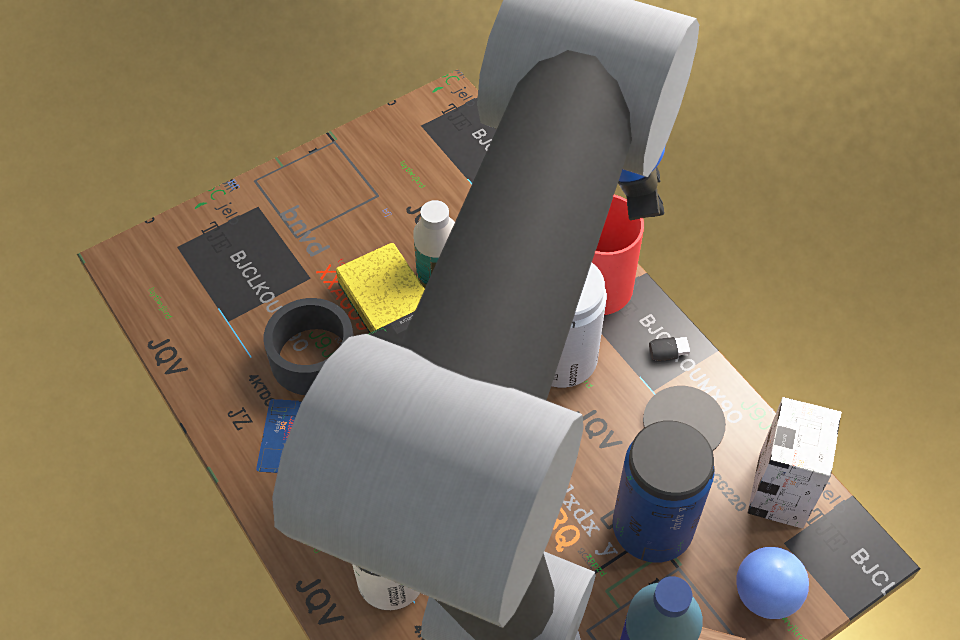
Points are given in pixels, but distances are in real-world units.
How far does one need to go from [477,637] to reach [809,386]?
1.60 meters

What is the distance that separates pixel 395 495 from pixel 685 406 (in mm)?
794

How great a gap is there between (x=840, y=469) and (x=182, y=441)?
4.089ft

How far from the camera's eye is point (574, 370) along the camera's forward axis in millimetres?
1258

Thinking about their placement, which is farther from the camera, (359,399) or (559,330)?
(559,330)

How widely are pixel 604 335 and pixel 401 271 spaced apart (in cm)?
23.7

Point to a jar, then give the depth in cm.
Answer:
(663, 490), 105.5 cm

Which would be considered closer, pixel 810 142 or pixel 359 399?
pixel 359 399

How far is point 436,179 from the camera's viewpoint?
1454 mm

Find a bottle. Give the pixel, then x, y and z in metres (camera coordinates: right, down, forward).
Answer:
[663, 613], at (0.149, 0.238, 0.971)

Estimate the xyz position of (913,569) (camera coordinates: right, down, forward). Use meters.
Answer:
(0.425, 0.245, 1.175)

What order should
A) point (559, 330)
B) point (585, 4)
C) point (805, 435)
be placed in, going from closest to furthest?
point (559, 330) → point (585, 4) → point (805, 435)

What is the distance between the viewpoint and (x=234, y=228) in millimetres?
1415

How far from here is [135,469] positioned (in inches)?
88.96

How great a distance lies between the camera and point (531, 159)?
0.67 meters

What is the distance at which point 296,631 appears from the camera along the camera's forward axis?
2085 millimetres

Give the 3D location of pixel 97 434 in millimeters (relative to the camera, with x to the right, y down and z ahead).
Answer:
(-734, 220, 2301)

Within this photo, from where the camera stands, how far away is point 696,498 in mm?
1071

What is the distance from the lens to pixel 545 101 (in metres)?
0.70
